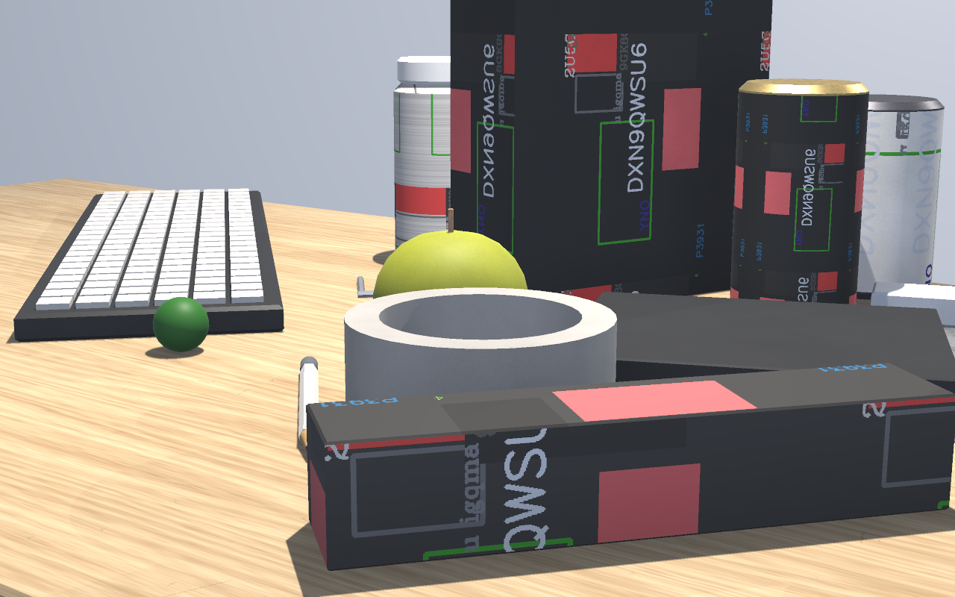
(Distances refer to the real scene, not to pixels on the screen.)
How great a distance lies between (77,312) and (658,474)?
14.13 inches

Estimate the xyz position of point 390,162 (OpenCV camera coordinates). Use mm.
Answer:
(-230, -360, 3637)

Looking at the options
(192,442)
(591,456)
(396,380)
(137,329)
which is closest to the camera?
(591,456)

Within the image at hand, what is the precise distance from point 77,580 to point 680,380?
20.1cm

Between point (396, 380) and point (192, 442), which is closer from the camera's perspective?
point (396, 380)

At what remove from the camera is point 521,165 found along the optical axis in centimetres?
70.4

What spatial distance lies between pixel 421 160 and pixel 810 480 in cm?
43.5

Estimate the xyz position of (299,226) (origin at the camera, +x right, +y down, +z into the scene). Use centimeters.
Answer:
(-13.2, -5.3, 101.8)

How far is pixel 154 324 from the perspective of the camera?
64.6 cm

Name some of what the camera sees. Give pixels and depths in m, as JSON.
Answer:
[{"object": "pencil", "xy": [307, 392], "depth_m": 0.560}, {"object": "ball", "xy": [180, 324], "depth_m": 0.640}]

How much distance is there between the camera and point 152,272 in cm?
76.0

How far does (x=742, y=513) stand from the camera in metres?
0.43

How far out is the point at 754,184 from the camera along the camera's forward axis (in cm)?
70.6

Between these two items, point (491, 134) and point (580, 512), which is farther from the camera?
point (491, 134)

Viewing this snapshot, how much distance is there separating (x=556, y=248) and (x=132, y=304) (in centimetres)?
21.9

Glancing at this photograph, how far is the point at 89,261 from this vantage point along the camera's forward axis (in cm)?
79.0

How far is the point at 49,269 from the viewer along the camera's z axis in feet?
2.56

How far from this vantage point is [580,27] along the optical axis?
0.71 m
